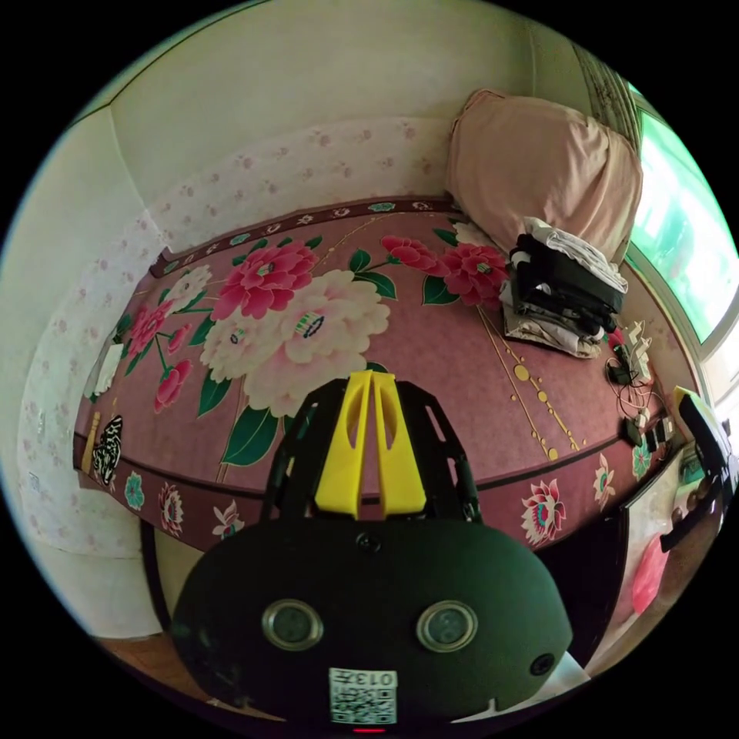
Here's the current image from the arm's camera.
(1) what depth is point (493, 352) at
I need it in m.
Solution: 0.607 m.
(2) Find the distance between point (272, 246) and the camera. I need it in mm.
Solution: 1057 mm.
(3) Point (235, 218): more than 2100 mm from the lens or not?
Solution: No.
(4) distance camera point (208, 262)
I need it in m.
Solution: 1.116 m.
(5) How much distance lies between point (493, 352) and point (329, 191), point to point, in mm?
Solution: 1509 mm.
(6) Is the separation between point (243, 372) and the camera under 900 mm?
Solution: Yes.
